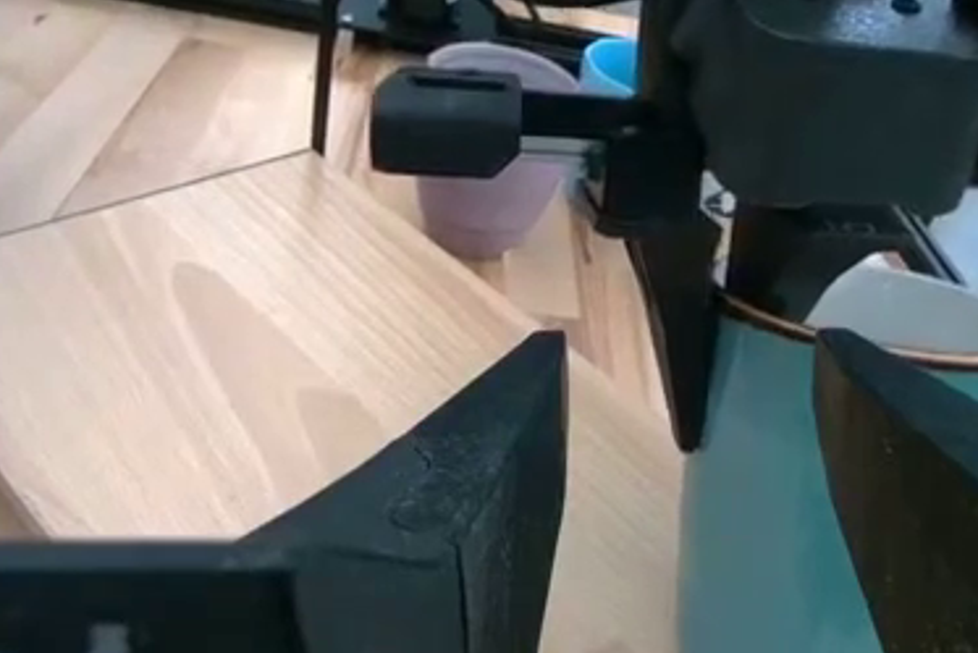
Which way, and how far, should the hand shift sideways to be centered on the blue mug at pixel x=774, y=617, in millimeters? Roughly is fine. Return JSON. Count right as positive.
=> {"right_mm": 33}
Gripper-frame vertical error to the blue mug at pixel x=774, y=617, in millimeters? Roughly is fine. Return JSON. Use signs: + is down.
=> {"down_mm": 133}
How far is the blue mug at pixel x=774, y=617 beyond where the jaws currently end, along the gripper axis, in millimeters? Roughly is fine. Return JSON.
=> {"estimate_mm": 86}
